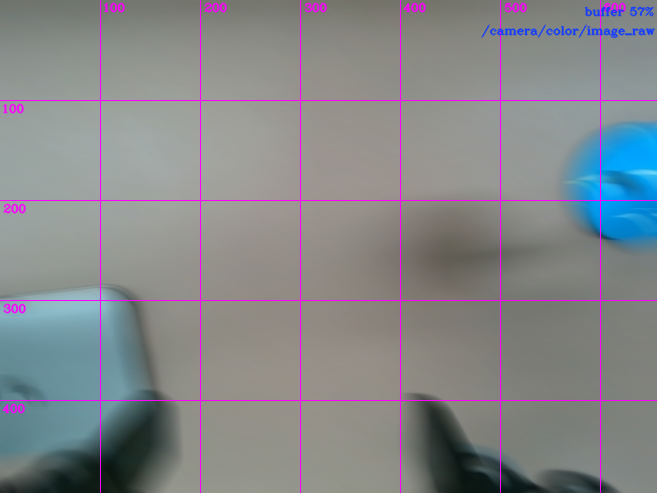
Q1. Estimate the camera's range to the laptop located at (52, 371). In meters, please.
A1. 0.53

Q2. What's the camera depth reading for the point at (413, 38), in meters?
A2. 0.50

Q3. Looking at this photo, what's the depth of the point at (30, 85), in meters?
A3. 0.50

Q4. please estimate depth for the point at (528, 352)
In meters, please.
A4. 0.55

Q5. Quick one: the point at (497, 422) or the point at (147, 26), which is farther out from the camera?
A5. point at (497, 422)

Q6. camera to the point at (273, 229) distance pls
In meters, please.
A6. 0.52

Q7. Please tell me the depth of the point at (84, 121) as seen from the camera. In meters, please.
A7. 0.50

